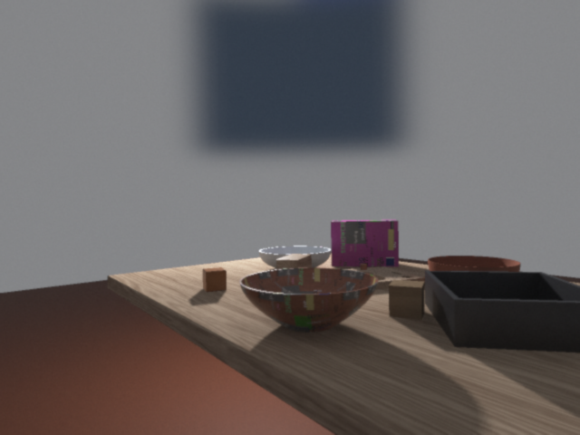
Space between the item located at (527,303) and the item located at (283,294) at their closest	74 mm
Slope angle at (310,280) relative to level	55 degrees
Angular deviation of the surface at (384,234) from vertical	0 degrees
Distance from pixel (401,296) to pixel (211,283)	337 mm
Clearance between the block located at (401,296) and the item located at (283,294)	29 mm
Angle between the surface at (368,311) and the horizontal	0 degrees
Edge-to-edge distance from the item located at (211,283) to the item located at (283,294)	164 mm
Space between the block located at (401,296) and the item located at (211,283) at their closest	299 mm
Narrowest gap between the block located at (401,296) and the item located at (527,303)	8 mm
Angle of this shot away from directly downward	88 degrees
